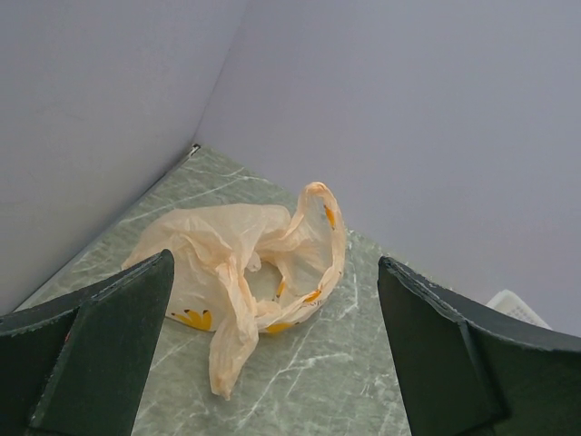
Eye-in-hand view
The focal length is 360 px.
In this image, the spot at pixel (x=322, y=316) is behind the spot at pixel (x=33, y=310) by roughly 23 inches.
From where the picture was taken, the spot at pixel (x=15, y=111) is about 11 inches away.
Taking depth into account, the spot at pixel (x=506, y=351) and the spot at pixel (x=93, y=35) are 15 inches apart.
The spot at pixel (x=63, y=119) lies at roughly 14 inches from the camera.
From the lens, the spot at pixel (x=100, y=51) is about 14 inches away.
